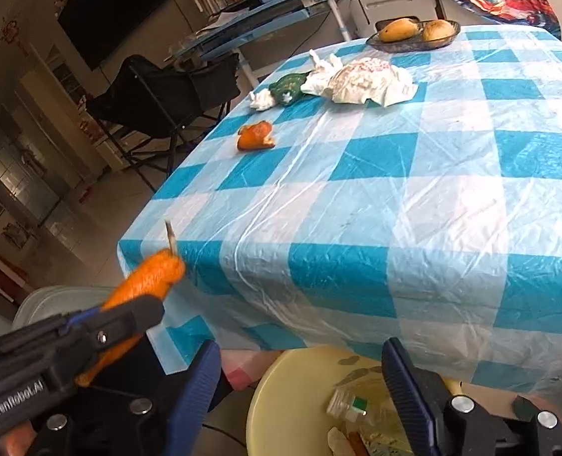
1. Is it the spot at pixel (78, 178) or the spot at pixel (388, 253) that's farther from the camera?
spot at pixel (78, 178)
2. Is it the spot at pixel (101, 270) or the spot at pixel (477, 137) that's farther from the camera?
spot at pixel (101, 270)
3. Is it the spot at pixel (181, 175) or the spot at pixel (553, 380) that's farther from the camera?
spot at pixel (181, 175)
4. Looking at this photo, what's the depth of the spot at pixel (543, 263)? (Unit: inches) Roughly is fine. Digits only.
4
